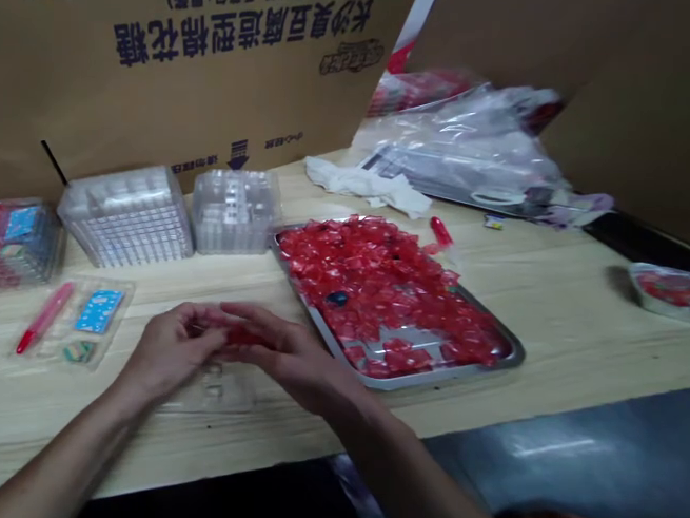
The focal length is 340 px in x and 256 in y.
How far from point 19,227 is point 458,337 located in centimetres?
56.7

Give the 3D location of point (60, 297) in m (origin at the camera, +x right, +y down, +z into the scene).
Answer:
(-0.354, 0.075, 0.345)

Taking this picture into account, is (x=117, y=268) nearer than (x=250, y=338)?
No

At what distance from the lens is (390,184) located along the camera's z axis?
0.66 m

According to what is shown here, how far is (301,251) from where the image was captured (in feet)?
1.60

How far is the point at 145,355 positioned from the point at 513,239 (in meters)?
0.59

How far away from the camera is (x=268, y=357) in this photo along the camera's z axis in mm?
295

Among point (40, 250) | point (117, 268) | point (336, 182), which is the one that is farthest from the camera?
point (336, 182)

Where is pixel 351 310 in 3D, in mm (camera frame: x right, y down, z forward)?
(3, 83, 458)

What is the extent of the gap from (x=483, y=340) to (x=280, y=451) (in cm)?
27.4

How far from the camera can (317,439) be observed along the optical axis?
1.135ft

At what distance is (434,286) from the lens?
0.53 meters

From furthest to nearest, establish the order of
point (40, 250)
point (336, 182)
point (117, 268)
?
point (336, 182)
point (117, 268)
point (40, 250)

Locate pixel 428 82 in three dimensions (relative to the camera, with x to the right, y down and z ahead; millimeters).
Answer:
(210, -621, 1007)

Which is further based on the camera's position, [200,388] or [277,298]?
[277,298]

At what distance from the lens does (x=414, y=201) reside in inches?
25.78

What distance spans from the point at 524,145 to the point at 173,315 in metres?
0.78

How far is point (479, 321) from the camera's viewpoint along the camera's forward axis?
0.49 metres

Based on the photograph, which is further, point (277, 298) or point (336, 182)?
point (336, 182)

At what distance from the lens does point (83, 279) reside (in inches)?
14.82

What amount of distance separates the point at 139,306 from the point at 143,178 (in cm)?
22.3

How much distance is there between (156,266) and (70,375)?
209 millimetres

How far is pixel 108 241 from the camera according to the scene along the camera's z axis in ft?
1.23
